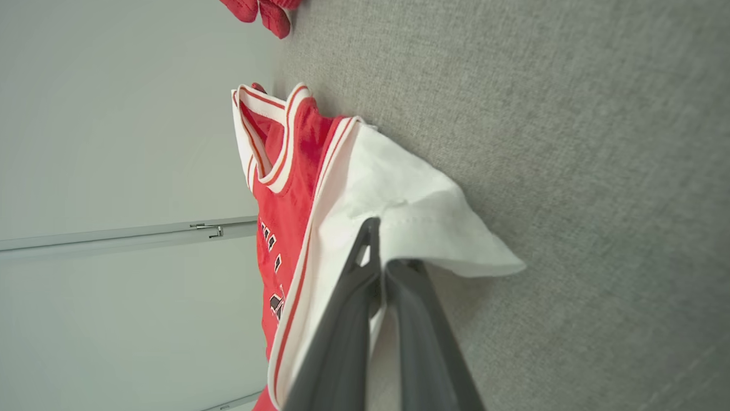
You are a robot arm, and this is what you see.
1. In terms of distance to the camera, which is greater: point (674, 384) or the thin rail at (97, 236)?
thin rail at (97, 236)
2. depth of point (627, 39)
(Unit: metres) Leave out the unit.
0.075
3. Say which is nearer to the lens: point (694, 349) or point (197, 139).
point (694, 349)
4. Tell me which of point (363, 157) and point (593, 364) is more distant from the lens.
point (363, 157)
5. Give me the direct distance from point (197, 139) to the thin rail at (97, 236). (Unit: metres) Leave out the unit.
0.307
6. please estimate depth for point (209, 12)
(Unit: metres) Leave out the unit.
0.552
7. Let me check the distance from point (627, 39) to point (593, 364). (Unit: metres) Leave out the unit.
0.102
